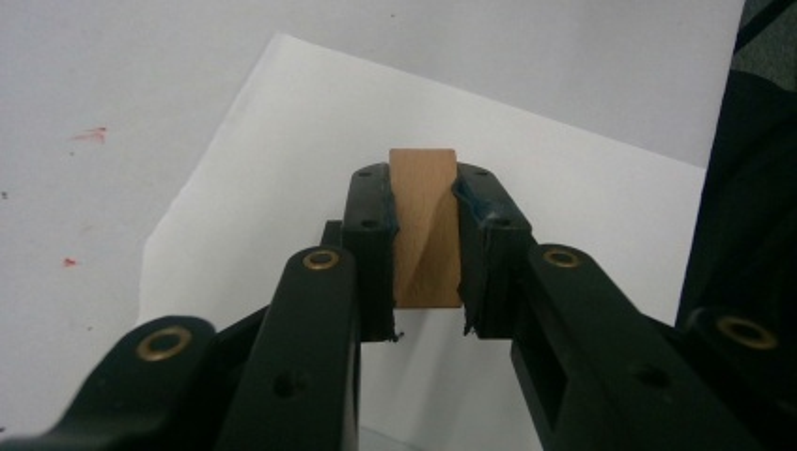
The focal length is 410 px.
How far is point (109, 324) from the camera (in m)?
0.12
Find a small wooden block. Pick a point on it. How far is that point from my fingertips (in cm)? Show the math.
Where the fingertips would meet: at (416, 208), depth: about 10.8 cm
Small wooden block: at (423, 226), depth: about 9.9 cm
Forward = object depth - fingertip depth = 9.9 - 10.8 = -0.9 cm
Right of the fingertips: about 0.1 cm
Down from the fingertips: about 0.5 cm
Total distance = sqrt(forward^2 + right^2 + down^2) = sqrt((-0.9)^2 + 0.1^2 + 0.5^2) = 1.0 cm
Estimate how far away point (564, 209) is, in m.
0.13
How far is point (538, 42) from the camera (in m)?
0.14
